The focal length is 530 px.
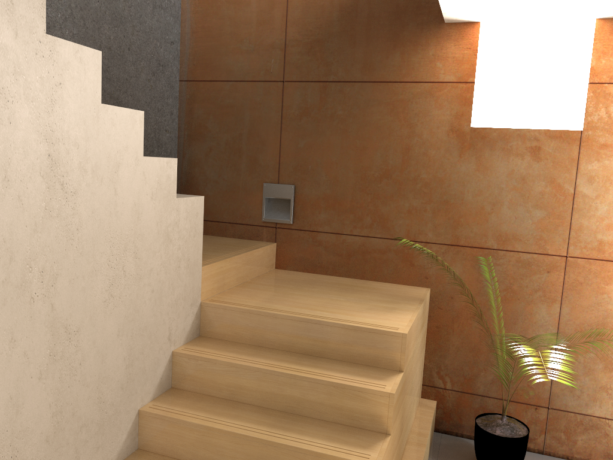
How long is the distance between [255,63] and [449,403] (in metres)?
2.54

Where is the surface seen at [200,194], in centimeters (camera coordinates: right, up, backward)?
(-75, 25, -378)

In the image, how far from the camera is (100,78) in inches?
74.0

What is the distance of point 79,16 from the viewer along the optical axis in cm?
281

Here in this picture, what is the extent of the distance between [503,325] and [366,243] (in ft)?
3.17

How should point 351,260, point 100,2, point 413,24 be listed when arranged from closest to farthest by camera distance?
point 100,2, point 413,24, point 351,260

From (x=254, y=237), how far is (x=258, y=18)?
146 cm

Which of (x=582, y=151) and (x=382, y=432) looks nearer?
(x=382, y=432)

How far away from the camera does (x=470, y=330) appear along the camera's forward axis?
3.27m

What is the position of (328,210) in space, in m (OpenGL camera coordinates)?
(0.14, 0.13, -3.49)

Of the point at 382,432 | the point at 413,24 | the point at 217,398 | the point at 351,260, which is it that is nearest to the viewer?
the point at 382,432

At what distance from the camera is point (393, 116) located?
3.29 metres

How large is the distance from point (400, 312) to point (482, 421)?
877 millimetres

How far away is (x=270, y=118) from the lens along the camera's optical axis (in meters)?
3.55

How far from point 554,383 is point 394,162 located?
1.62 m

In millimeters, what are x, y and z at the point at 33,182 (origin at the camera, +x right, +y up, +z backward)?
(-846, 146, -1647)

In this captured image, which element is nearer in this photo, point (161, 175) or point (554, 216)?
point (161, 175)

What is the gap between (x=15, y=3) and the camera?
1.52 metres

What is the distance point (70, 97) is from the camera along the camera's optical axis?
1758 mm

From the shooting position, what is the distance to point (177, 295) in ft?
8.19

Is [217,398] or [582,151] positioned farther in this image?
[582,151]

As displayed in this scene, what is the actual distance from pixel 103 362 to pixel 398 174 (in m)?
2.05

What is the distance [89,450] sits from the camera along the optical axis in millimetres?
2010
